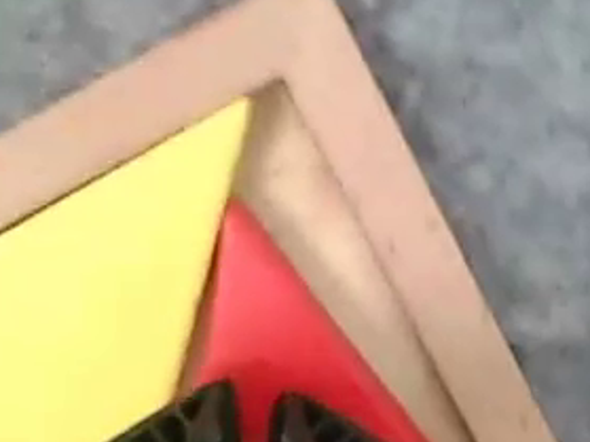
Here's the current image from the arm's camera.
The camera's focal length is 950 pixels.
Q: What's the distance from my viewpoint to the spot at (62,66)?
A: About 12.3 centimeters
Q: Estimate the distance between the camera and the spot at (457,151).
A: About 12.9 centimeters
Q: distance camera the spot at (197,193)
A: About 11.7 centimeters
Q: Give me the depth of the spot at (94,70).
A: About 12.4 centimeters
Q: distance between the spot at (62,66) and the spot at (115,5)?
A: About 1.0 centimeters
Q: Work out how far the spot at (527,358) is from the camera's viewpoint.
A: About 13.5 centimeters
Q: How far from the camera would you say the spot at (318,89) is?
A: About 11.7 centimeters
